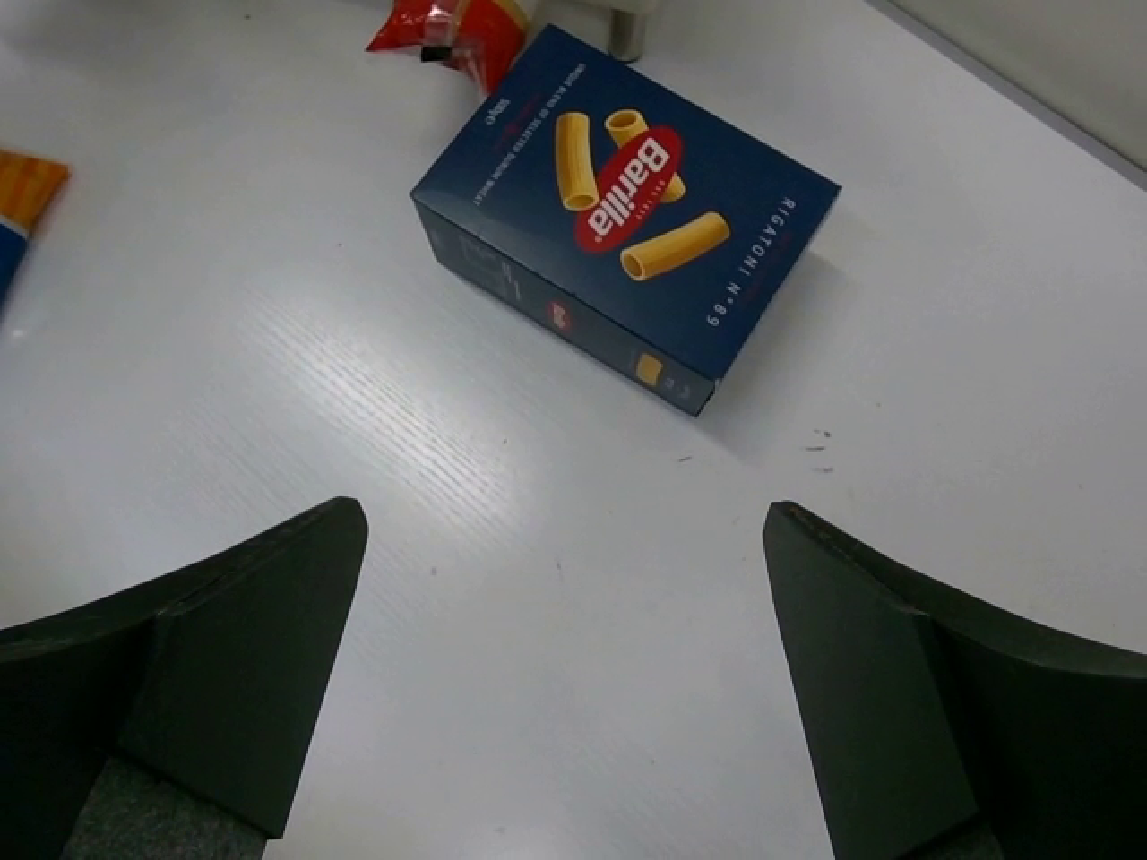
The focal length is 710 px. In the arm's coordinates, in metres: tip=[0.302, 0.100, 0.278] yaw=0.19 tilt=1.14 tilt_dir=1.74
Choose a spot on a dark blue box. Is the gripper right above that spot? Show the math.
Dark blue box: at (567, 246)
Spot straight below the gripper: (566, 580)
Offset right in the picture ~ -0.001 m
Offset up in the picture ~ 0.168 m
Picture right, in the arm's axes = (cos(yaw), sin(yaw)) = (cos(0.19), sin(0.19)) = (0.982, 0.189)
Picture up, in the arm's axes = (-sin(yaw), cos(yaw)) = (-0.189, 0.982)
Move = offset right * picture right + offset up * picture up = -0.001 * (0.982, 0.189) + 0.168 * (-0.189, 0.982) = (-0.033, 0.165) m
Goal = tip + move = (0.302, 0.100) + (-0.033, 0.165) = (0.269, 0.265) m
Length of the move = sqrt((-0.033)**2 + 0.165**2) = 0.168 m
Lined up (within 0.02 m)? 0.168 >= 0.02, so no
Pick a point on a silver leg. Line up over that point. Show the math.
Silver leg: at (628, 36)
Spot straight below the gripper: (566, 580)
Offset right in the picture ~ 0.037 m
Offset up in the picture ~ 0.357 m
Picture right, in the arm's axes = (cos(yaw), sin(yaw)) = (cos(0.19), sin(0.19)) = (0.982, 0.189)
Picture up, in the arm's axes = (-sin(yaw), cos(yaw)) = (-0.189, 0.982)
Move = offset right * picture right + offset up * picture up = 0.037 * (0.982, 0.189) + 0.357 * (-0.189, 0.982) = (-0.031, 0.358) m
Goal = tip + move = (0.302, 0.100) + (-0.031, 0.358) = (0.271, 0.458) m
Length of the move = sqrt((-0.031)**2 + 0.358**2) = 0.359 m
Lined up before moving (within 0.02 m)? 0.359 >= 0.02, so no
